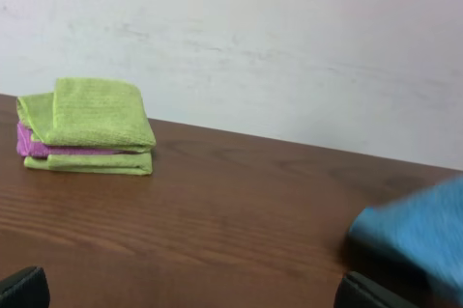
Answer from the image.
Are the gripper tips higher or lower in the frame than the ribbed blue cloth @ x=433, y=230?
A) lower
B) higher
A) lower
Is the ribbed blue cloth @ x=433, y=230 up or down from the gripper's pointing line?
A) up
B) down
B) down
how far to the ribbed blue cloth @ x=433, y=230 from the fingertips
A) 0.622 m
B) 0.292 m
B) 0.292 m
